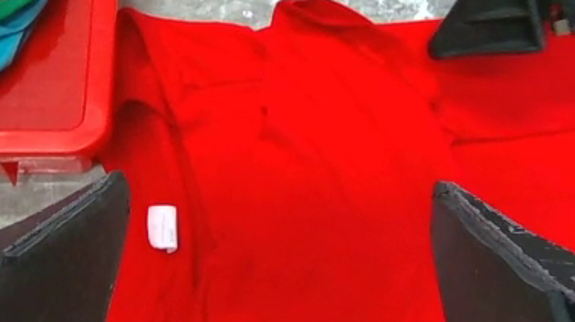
- Does the white label lie closer than 16 inches to the tips of the claw? Reply YES or NO.
- YES.
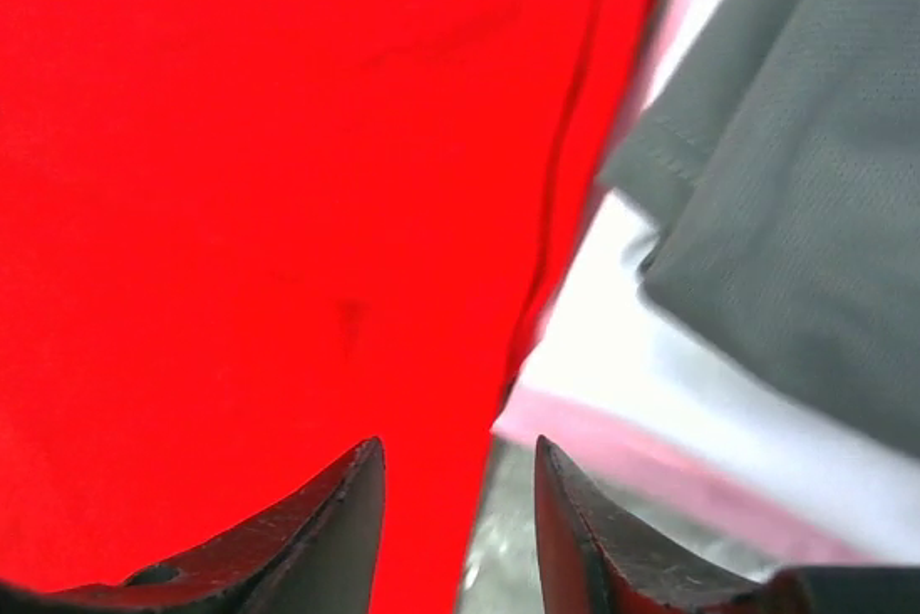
- Does the red hem at pixel (518,311) lie closer than 0.8 inches to the tips of the claw? Reply YES or NO.
- NO.
